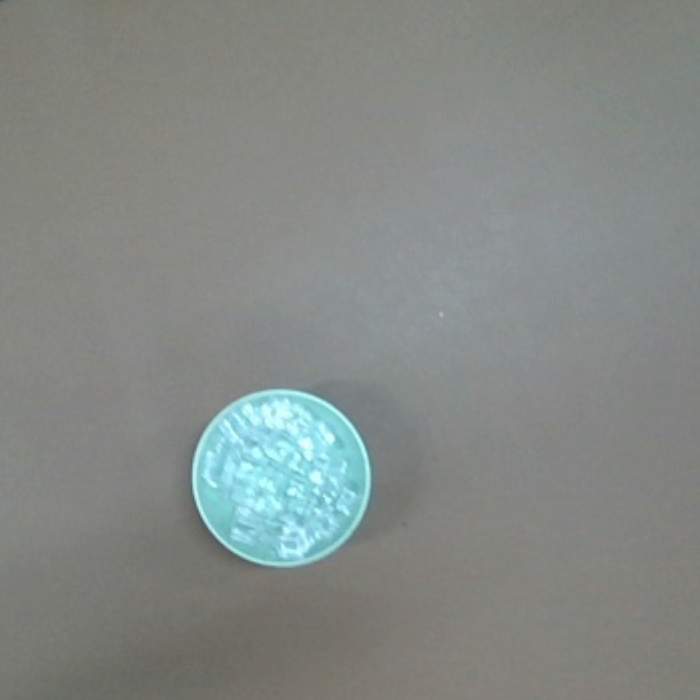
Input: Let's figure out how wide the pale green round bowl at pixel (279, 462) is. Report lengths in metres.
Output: 0.135 metres
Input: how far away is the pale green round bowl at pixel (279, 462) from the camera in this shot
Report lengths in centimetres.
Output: 60.8 centimetres
